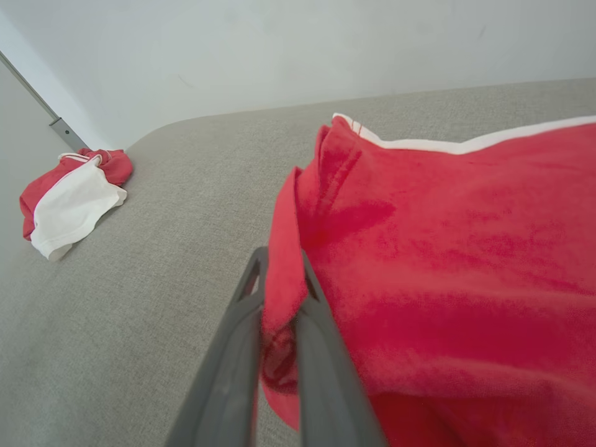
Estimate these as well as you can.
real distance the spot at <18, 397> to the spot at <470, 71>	62.4 centimeters
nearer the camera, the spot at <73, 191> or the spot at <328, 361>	the spot at <328, 361>
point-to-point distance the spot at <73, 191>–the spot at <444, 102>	41.8 centimeters
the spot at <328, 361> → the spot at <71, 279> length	34.4 centimeters
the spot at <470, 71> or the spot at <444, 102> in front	the spot at <444, 102>
